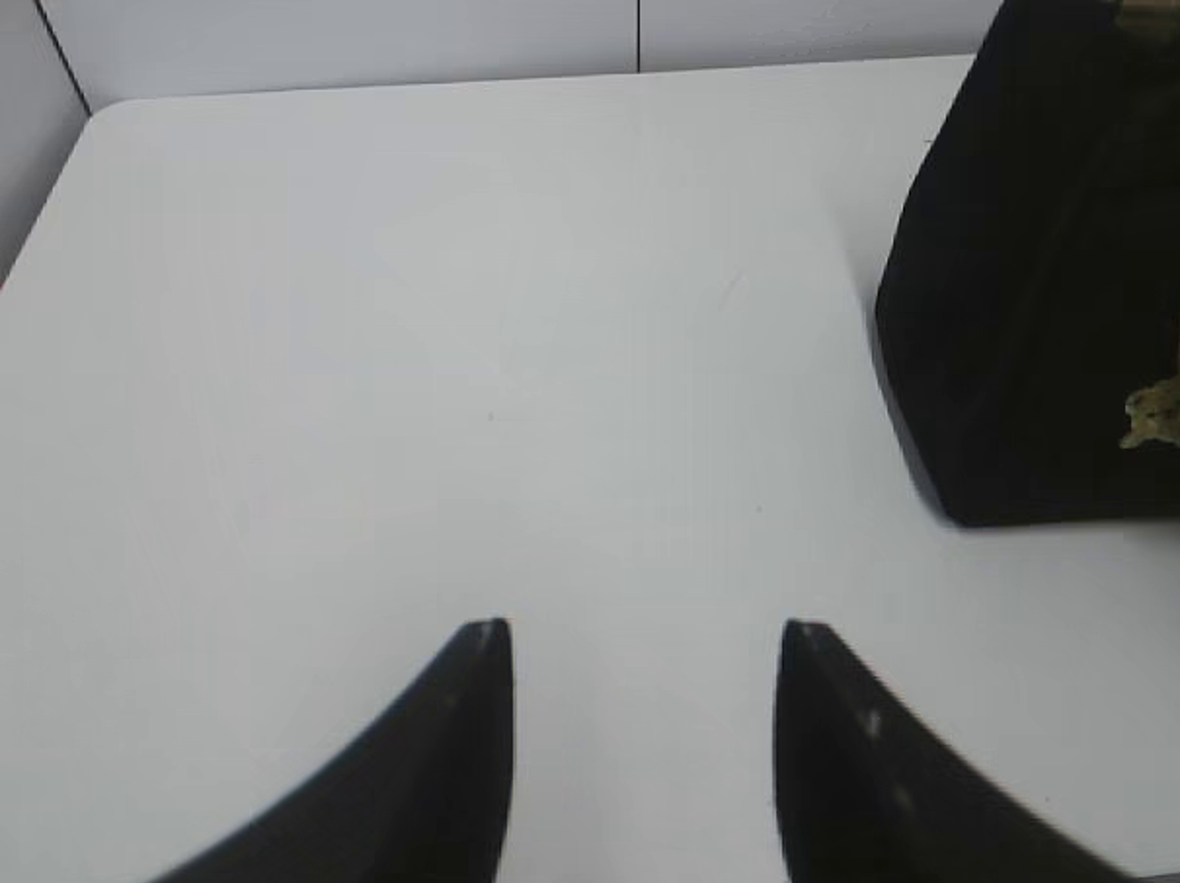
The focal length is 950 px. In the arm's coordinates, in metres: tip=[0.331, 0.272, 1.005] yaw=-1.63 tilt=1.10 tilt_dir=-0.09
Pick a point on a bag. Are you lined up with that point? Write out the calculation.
Bag: pixel (1034, 293)
Going straight down, the gripper lands: below the picture
Gap right in the picture ≈ 0.134 m
Gap up in the picture ≈ 0.191 m
Picture right, in the arm's axes = (cos(yaw), sin(yaw)) = (cos(-1.63), sin(-1.63)) = (-0.059, -0.998)
Picture up, in the arm's axes = (-sin(yaw), cos(yaw)) = (0.998, -0.059)
Move = gap right · picture right + gap up · picture up = 0.134 · (-0.059, -0.998) + 0.191 · (0.998, -0.059) = (0.183, -0.145) m
Target = tip + move = (0.331, 0.272) + (0.183, -0.145) = (0.514, 0.127) m
Length of the move = √(0.183² + (-0.145)²) = 0.233 m
Lined up (within 0.02 m)? 0.233 ≥ 0.02, so no
